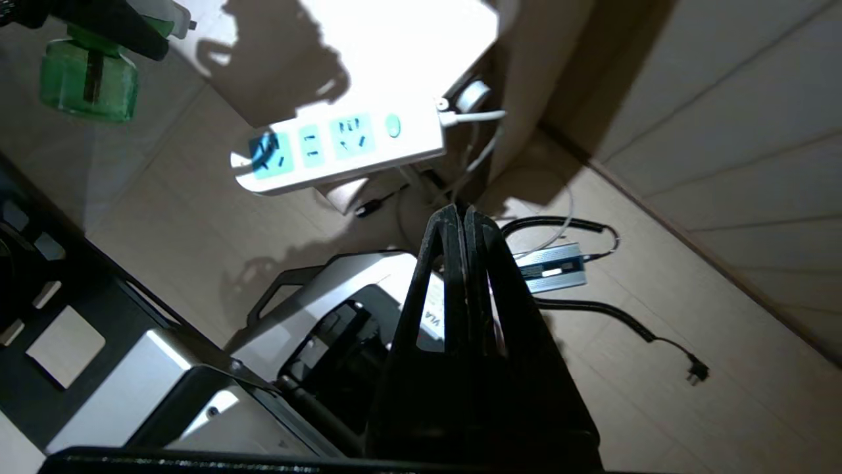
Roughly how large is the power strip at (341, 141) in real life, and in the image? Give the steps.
Physical span ≈ 16.2 cm
Edge pixels: (232, 166), (439, 119)
Apparent span = sqrt((439 - 232)^2 + (166 - 119)^2) = 212 px
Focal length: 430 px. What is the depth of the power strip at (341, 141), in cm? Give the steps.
Depth = focal length * physical span / apparent span = 430 * 16.2 / 212 = 32.9 cm
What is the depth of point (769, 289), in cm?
90.4
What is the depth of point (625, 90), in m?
0.68
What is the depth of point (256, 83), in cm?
36.8
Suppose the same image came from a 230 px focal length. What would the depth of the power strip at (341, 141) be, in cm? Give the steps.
Depth = focal length * physical span / apparent span = 230 * 16.2 / 212 = 17.6 cm
